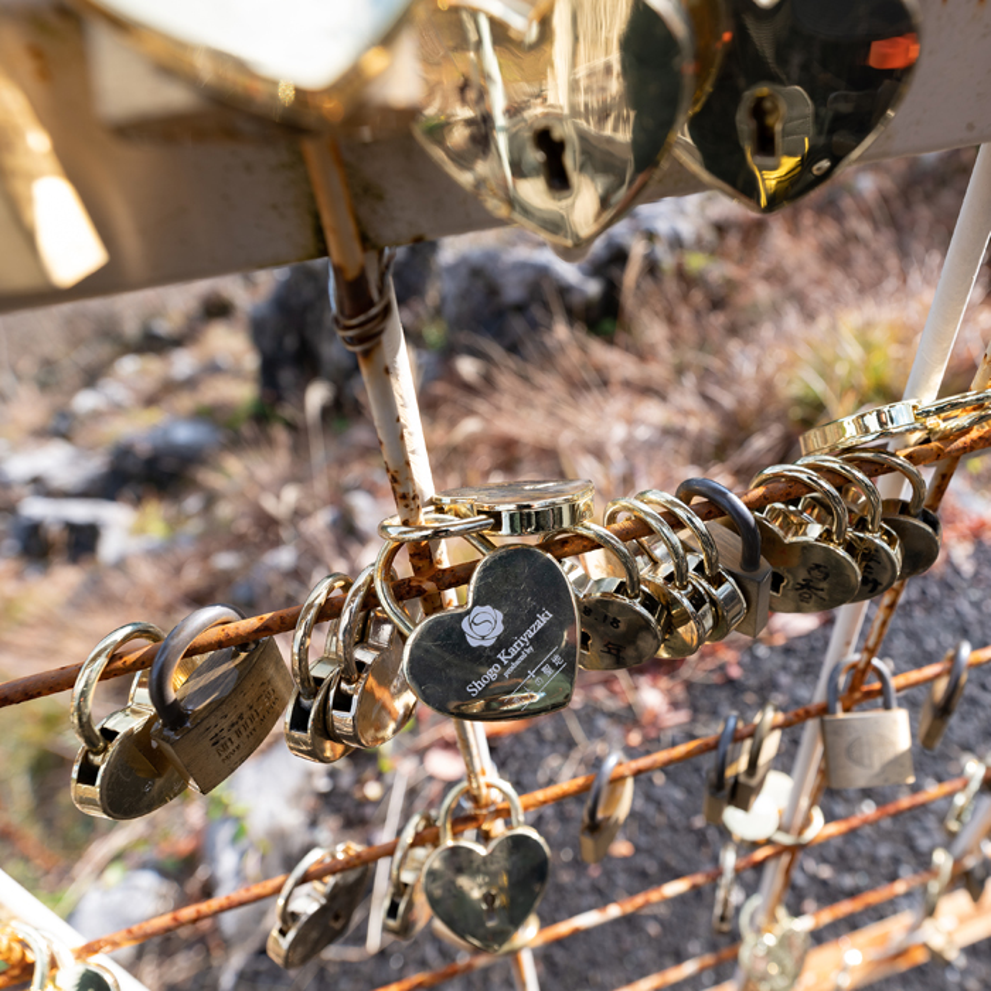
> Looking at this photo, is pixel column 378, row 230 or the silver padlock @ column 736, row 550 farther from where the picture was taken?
the silver padlock @ column 736, row 550
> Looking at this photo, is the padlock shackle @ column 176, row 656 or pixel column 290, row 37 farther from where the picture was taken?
the padlock shackle @ column 176, row 656
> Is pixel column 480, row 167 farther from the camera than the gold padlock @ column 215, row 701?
no
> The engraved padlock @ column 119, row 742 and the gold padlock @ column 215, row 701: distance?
32 mm
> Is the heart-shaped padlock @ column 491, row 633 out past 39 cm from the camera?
no
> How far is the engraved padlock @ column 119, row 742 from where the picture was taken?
273 mm
